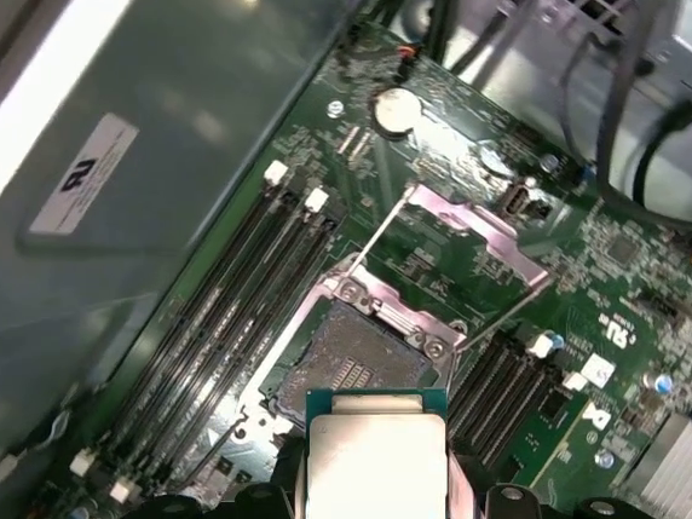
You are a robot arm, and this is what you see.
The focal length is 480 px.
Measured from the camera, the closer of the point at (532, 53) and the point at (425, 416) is the point at (425, 416).
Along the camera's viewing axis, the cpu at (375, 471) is 14.8 centimetres out.
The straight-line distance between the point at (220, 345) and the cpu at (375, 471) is 9.9 centimetres.
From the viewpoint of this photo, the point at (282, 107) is 21.3 centimetres away.
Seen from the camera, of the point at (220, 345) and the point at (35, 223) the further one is the point at (220, 345).
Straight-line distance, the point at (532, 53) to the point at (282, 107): 12.8 centimetres.
